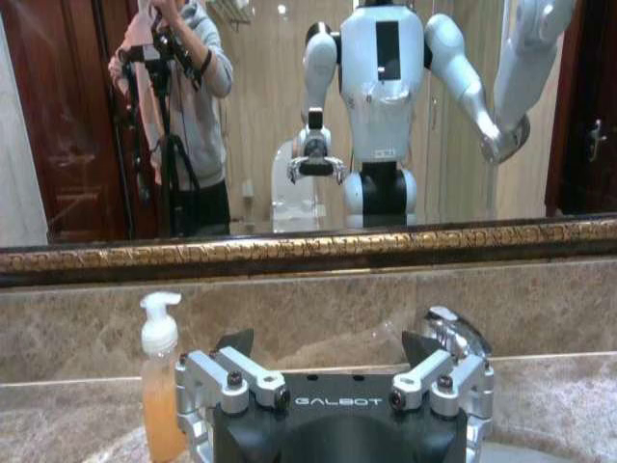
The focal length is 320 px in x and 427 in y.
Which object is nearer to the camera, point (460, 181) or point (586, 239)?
point (586, 239)

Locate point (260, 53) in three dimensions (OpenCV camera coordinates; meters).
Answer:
(-0.365, -0.941, 2.150)

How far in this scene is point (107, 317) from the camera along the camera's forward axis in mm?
400

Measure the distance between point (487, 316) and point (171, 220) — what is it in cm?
114.7

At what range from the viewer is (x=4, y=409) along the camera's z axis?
38.6 cm

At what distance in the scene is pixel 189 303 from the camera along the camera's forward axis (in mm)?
395

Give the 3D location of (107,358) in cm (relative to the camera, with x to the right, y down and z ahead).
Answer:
(-27.4, 12.4, 41.0)

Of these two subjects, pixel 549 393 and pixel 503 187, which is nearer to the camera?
pixel 549 393

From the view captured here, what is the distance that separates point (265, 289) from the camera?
38.9 centimetres

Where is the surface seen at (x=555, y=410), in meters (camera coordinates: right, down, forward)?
(0.264, 0.144, 0.336)

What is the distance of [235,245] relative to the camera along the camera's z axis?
1.234ft

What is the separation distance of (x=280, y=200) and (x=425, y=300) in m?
1.69

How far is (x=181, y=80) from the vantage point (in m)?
1.11

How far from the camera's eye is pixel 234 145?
2.20 meters

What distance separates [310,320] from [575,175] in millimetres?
1360

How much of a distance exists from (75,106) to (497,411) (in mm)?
1654

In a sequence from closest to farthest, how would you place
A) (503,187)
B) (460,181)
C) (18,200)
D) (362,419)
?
(362,419), (18,200), (503,187), (460,181)

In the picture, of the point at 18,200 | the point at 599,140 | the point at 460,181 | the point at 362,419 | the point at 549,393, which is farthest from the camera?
the point at 460,181

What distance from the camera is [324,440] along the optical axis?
8.6 centimetres

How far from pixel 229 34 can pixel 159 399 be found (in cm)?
218.8

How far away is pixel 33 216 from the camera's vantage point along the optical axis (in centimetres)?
83.4

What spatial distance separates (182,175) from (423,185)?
1672 millimetres

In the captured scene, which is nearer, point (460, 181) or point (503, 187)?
point (503, 187)
